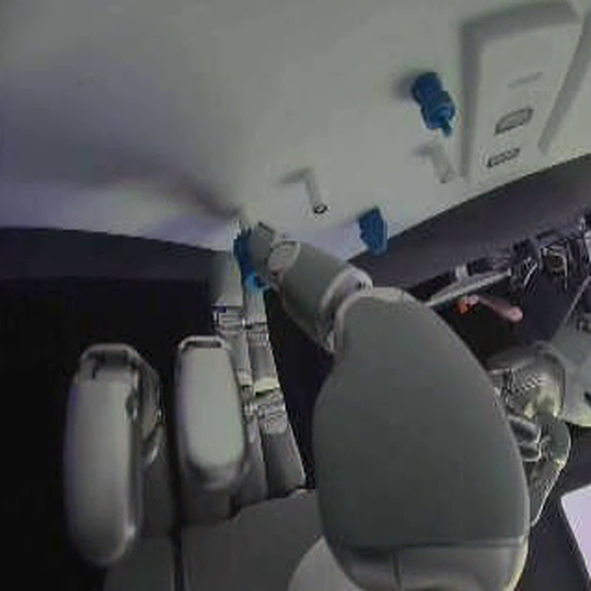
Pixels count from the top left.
viewer distance to pixel [128, 267]: 138 mm
pixel [377, 165] depth from viewpoint: 138 mm
pixel [230, 173] depth estimate: 112 mm
farther from viewpoint pixel [330, 241] vs pixel [136, 154]: Pixel [330, 241]
viewer distance to pixel [362, 86]: 87 mm
Distance (pixel [377, 165], pixel [362, 86]): 55 mm
pixel [262, 189] camera range: 131 mm
